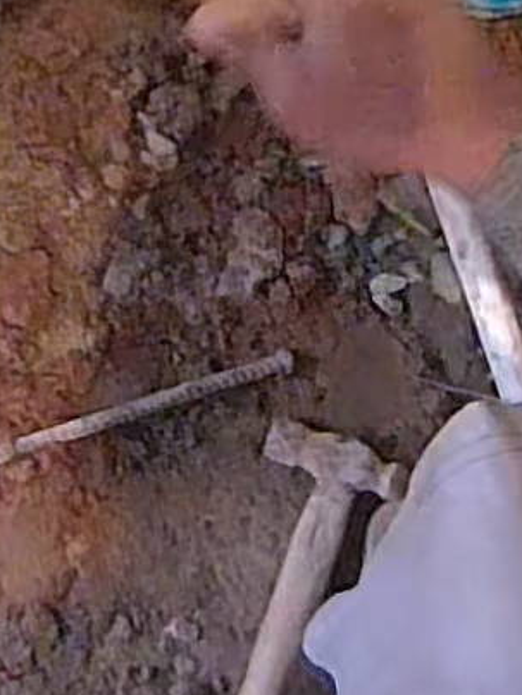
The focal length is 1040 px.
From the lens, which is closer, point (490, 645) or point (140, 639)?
point (490, 645)

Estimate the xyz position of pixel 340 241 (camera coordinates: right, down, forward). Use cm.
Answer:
(5.7, -7.6, 74.3)

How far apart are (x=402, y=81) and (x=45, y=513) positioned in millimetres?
414

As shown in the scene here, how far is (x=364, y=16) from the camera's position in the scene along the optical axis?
15.72 inches

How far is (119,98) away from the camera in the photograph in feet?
2.334

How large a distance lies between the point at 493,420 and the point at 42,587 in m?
0.441

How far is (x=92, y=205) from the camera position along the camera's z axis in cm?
70.8

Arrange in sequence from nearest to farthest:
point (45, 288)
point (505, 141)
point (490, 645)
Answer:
1. point (490, 645)
2. point (505, 141)
3. point (45, 288)

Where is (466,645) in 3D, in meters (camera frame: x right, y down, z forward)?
(0.066, 0.096, 0.338)

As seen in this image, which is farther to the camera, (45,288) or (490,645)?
(45,288)

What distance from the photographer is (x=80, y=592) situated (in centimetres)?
71.0

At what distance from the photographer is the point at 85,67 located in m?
0.709

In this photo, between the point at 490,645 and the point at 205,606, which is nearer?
the point at 490,645

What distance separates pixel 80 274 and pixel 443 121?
0.361 m

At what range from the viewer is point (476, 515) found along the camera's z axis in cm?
34.0

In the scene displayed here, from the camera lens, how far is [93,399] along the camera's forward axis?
0.706 meters

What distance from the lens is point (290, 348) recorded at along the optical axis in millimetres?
746

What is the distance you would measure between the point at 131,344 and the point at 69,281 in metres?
0.062

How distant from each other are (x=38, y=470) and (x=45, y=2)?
0.327 metres

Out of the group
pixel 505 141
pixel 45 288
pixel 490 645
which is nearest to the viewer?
pixel 490 645

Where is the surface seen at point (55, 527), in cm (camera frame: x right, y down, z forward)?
(-13.9, 12.1, 70.0)

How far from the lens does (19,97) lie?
2.304 ft

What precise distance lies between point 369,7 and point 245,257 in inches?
13.77
